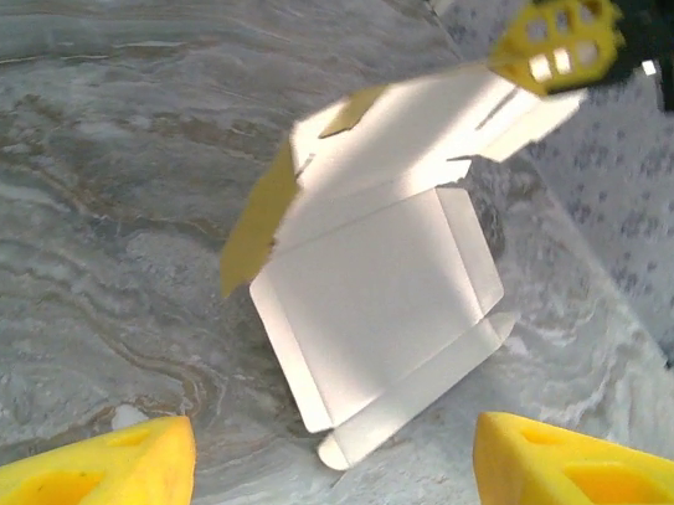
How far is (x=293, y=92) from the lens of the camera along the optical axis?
1.641ft

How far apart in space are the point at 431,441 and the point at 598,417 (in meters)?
0.222

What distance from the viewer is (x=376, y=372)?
0.390m

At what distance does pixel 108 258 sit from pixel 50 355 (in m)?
0.074

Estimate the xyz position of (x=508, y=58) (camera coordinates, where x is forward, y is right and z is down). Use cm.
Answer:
(24.9, 8.7, -9.8)

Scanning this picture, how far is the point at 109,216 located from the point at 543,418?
0.419m

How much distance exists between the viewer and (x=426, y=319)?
0.430m

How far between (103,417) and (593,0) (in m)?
0.336

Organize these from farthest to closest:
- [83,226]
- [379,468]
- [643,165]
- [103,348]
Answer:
[643,165] > [379,468] > [83,226] > [103,348]

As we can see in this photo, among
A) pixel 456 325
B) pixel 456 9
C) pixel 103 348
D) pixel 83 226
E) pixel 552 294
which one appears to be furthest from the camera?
pixel 456 9

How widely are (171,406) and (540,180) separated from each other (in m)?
0.552

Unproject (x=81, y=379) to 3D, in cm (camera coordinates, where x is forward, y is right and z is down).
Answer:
(28.9, -15.5, 7.7)

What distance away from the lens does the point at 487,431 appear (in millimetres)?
86

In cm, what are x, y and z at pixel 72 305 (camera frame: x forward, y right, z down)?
(30.5, -16.9, 3.4)

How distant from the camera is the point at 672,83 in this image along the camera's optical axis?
0.757 ft

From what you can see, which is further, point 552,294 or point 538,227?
point 538,227

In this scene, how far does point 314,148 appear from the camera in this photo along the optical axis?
0.212 m

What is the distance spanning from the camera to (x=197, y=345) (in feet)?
1.095

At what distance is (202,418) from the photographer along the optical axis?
1.027 ft

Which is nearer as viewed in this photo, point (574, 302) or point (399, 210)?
point (399, 210)

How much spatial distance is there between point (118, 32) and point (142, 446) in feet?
1.460

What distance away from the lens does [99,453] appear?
0.073 m

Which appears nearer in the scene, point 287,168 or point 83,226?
point 287,168
